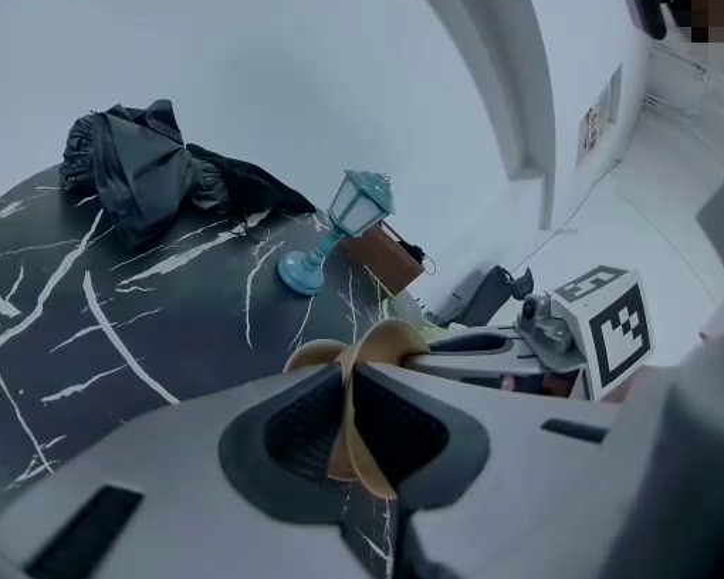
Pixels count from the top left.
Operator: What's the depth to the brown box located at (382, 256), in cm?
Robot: 50.1 centimetres.
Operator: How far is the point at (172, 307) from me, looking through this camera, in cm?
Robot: 14.7 centimetres.
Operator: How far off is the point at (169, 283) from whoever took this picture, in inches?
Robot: 6.1 inches.
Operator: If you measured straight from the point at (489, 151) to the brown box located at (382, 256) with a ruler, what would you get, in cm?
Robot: 66.1 centimetres.
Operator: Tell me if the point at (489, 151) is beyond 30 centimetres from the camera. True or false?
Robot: True.
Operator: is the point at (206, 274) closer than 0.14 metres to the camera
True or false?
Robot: False.
